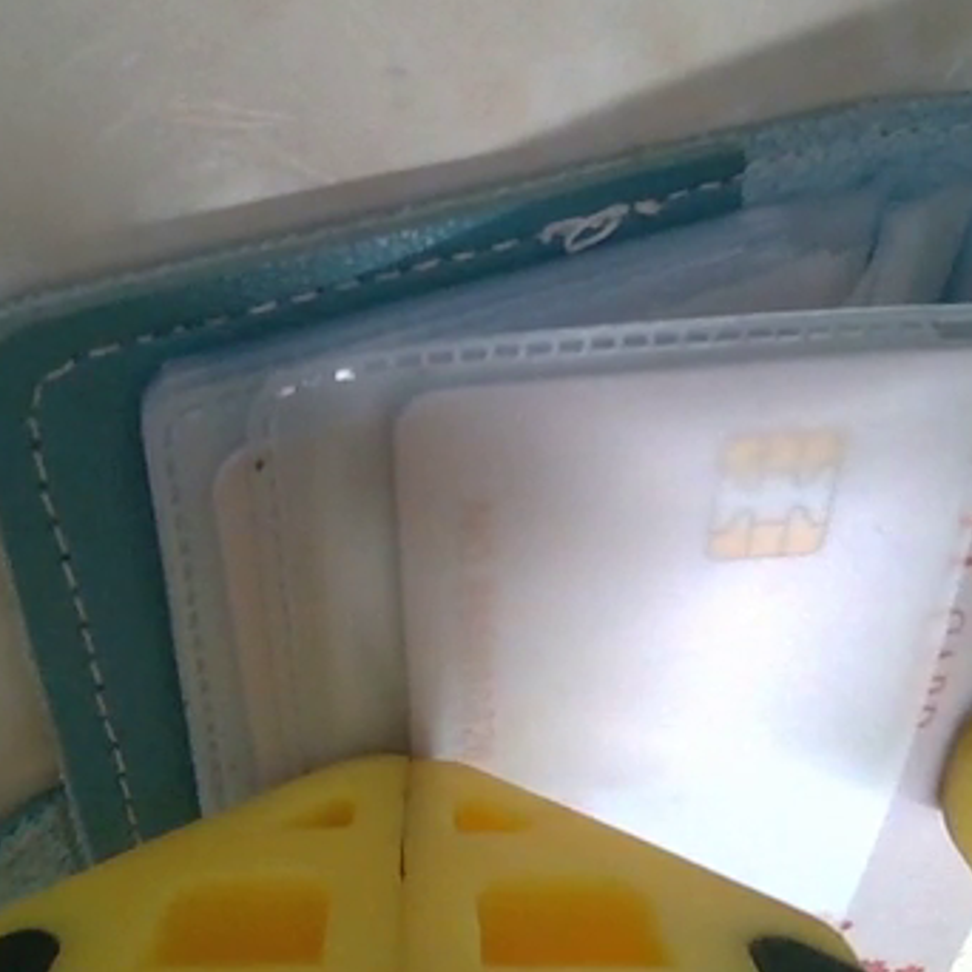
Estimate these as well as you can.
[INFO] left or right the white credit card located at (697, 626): right
